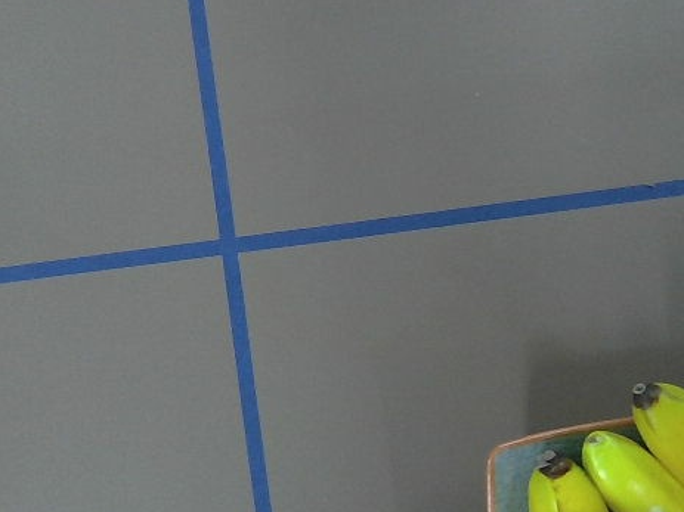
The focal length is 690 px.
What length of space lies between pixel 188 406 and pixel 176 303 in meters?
0.065

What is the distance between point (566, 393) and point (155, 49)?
0.339m

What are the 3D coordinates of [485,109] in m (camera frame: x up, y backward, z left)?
(0.093, -0.433, -0.091)

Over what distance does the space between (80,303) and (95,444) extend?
0.089m

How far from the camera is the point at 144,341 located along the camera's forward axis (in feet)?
1.423

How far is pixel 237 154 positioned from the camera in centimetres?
43.5

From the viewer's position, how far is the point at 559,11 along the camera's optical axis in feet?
1.421

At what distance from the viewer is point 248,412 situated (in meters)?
0.432

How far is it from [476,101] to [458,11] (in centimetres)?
5.9

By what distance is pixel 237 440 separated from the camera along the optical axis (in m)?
0.431

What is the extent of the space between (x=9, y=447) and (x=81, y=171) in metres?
0.179

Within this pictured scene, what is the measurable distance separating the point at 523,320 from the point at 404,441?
10.7 cm

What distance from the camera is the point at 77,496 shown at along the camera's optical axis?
432 millimetres

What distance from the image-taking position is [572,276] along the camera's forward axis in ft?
1.409

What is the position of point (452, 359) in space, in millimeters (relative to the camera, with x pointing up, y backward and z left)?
(-65, -430, -70)

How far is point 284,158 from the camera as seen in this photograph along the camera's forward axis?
0.434 meters

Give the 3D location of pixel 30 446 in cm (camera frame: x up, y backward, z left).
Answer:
(-11.9, -43.4, 19.5)

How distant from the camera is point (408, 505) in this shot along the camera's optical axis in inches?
16.86
